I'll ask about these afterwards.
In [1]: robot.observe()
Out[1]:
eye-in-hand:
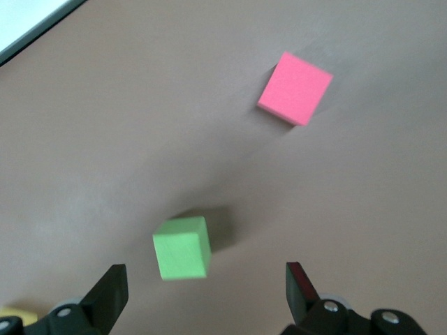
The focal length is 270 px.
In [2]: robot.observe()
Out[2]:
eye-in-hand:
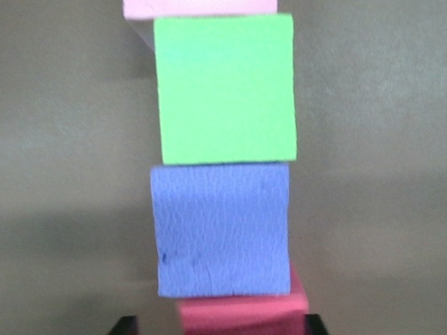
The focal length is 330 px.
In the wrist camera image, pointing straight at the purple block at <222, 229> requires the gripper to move up.
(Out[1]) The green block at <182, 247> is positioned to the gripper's left.
